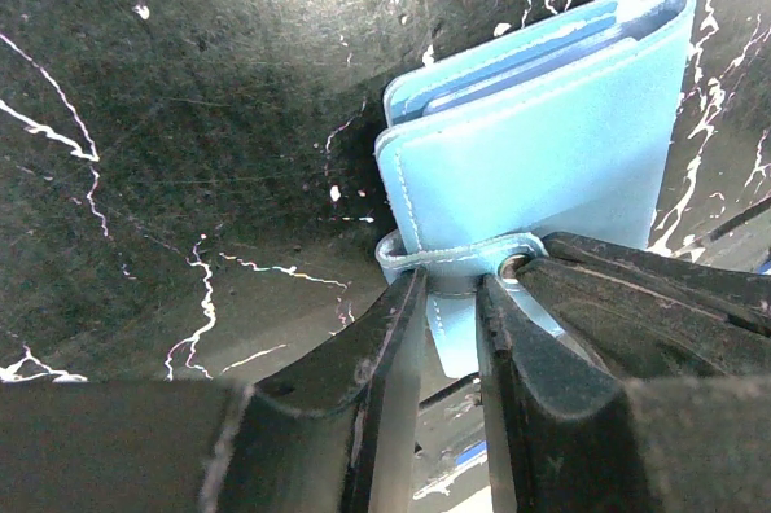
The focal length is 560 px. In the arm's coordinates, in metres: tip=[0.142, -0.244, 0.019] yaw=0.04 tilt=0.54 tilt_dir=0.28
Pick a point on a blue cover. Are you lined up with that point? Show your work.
Blue cover: pixel (522, 144)
Going straight down, the gripper lands at: (444, 274)
Gap right in the picture: about 0.013 m
Gap up in the picture: about 0.046 m
Picture right, in the arm's axes = (cos(yaw), sin(yaw)) = (cos(0.04), sin(0.04)) = (0.999, 0.040)
Picture up, in the arm's axes = (-sin(yaw), cos(yaw)) = (-0.040, 0.999)
Move = gap right * picture right + gap up * picture up = 0.013 * (0.999, 0.040) + 0.046 * (-0.040, 0.999) = (0.011, 0.046) m
Target = tip + move = (0.142, -0.244) + (0.011, 0.046) = (0.153, -0.198) m
Distance to move = sqrt(0.011^2 + 0.046^2) = 0.047 m
Lined up (within 0.02 m)? 0.047 >= 0.02, so no
